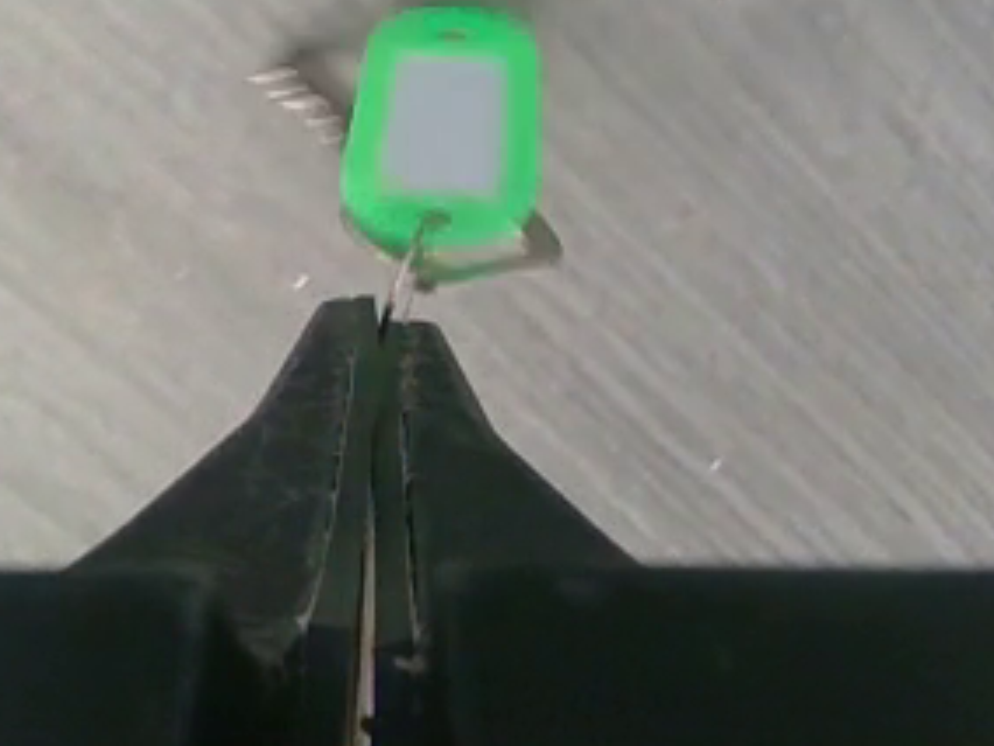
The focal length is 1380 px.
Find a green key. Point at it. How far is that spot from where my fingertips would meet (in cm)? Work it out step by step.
Where the fingertips would meet: pixel (375, 339), depth ≈ 14.9 cm
Green key: pixel (446, 131), depth ≈ 15.4 cm
Ahead = object depth - fingertip depth = 15.4 - 14.9 = 0.5 cm
Right of the fingertips ≈ 0.8 cm
Down from the fingertips ≈ -2.3 cm
Straight-line distance = √(ahead² + right² + down²) = √(0.5² + 0.8² + (-2.3)²) = 2.5 cm
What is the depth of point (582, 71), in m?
0.186
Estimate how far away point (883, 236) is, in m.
0.197
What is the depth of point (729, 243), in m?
0.200
